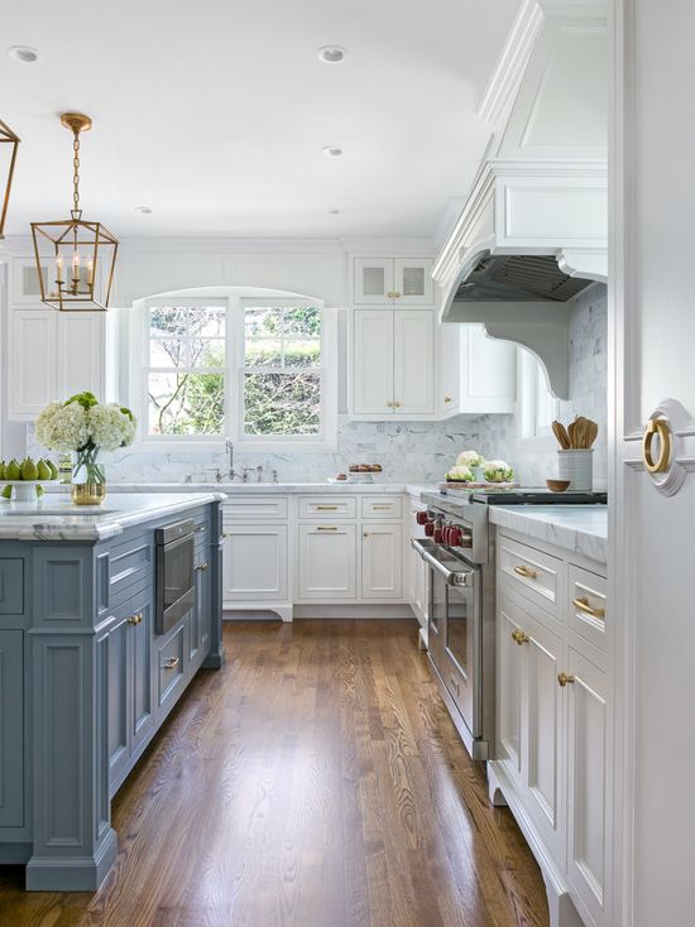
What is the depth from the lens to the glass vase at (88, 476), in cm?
253.1
